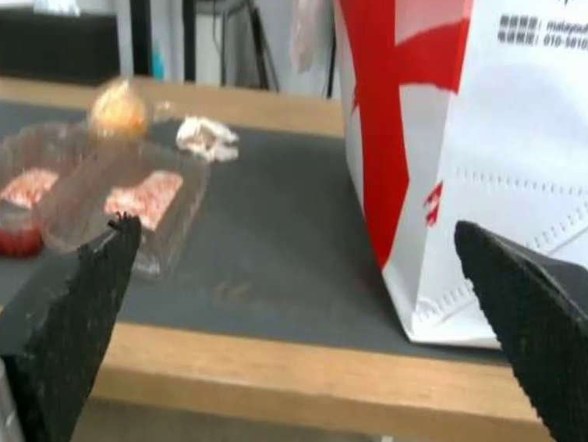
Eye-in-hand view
The depth of the crumpled tissue @ [206, 138] is 0.518 m.
The depth of the red-and-white takeout bag @ [487, 129] is 0.238 m.
The depth of the small knotted bag @ [118, 111] is 0.484 m.
The depth of the point at [363, 257] is 0.357 m.
The depth of the point at [163, 227] is 0.352 m.
The depth of the point at [405, 386] is 0.259 m.
